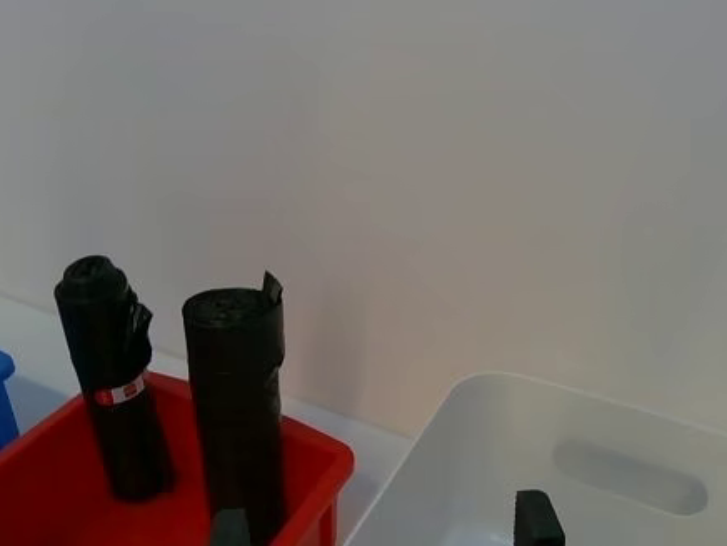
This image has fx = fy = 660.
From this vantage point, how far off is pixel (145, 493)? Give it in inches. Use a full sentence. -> From where the picture was taken, pixel (145, 493) is about 16.2 in away.
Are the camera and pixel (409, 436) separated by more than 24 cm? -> yes
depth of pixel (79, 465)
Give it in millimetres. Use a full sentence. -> Pixel (79, 465) lies at roughly 401 mm from the camera.
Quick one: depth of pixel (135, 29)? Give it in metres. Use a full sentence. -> The z-distance from the camera to pixel (135, 29) is 0.435 m.
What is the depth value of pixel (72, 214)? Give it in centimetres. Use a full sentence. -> Pixel (72, 214) lies at roughly 54.3 cm from the camera.
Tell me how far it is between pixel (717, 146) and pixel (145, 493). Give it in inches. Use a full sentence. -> A straight line from pixel (717, 146) to pixel (145, 493) would be 15.0 in long.
